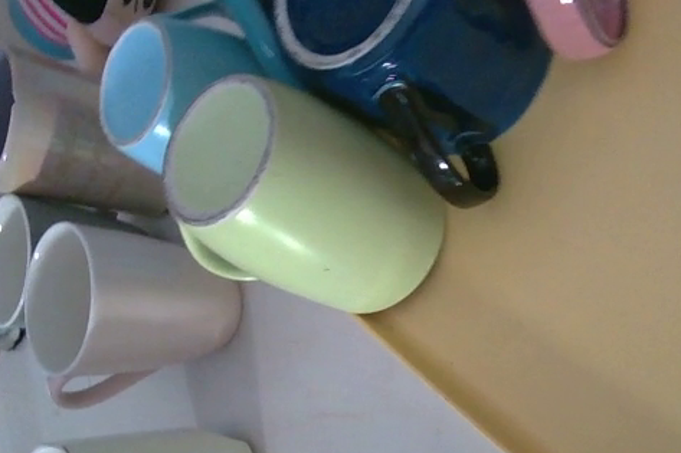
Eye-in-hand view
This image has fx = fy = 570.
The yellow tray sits two hundred fifteen millimetres from the camera.
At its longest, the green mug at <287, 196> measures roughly one hundred twenty-one millimetres.
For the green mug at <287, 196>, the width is seventy millimetres.
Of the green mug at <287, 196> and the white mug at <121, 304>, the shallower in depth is the green mug.
